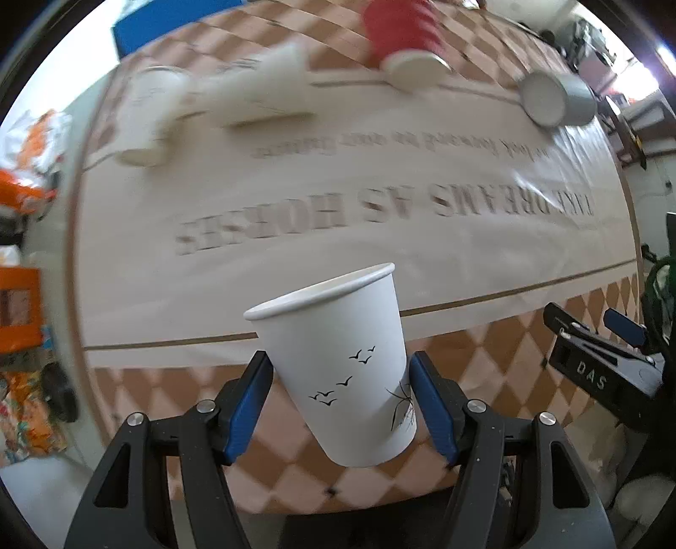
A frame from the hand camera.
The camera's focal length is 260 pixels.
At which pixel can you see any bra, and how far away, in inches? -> No bra in view, so I can't say.
Locate a cream cup with one point. -> (262, 85)
distance camera point (420, 172)
Measure in inches. -> about 8.3 inches
What's the camera's distance to the white paper cup at (338, 362)? Measure in inches. -> about 3.5 inches
